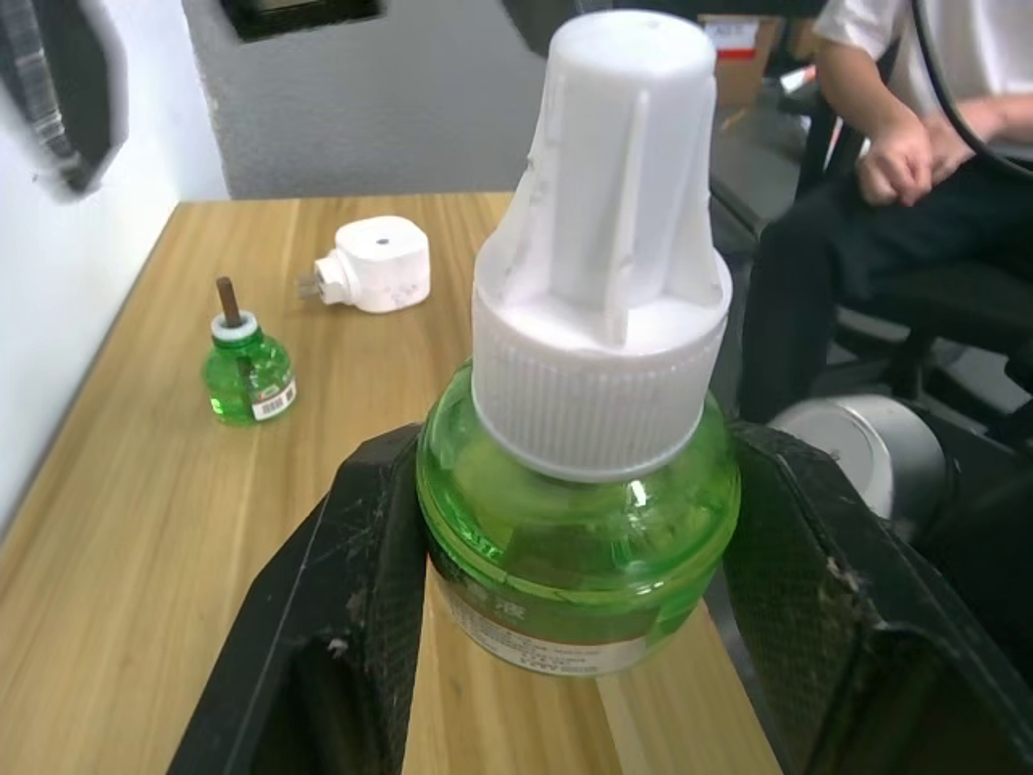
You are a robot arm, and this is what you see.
1. The mosquito repellent heater seen at x=375, y=263 — how wide is it in reality?
0.071 m
2. Find the distance between the person seen at x=903, y=146 and the mosquito repellent heater seen at x=375, y=263.
0.792 m
3. What distance is the person seen at x=903, y=146 from the camera at?
0.843 m
